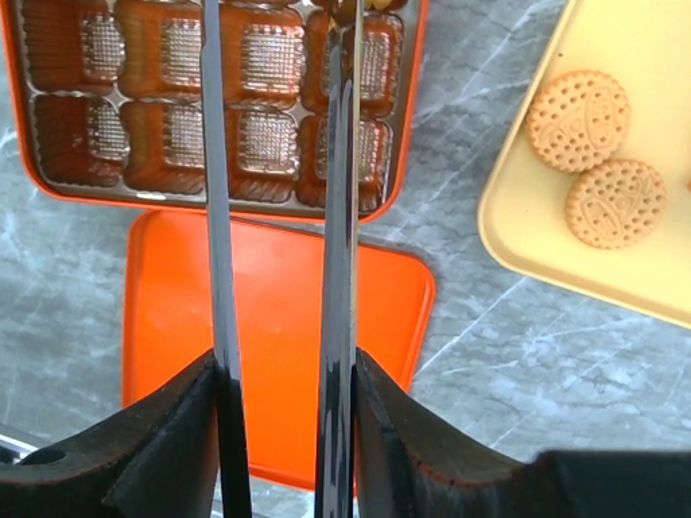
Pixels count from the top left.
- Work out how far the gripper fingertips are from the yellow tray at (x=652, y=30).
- Estimated at 245 millimeters.
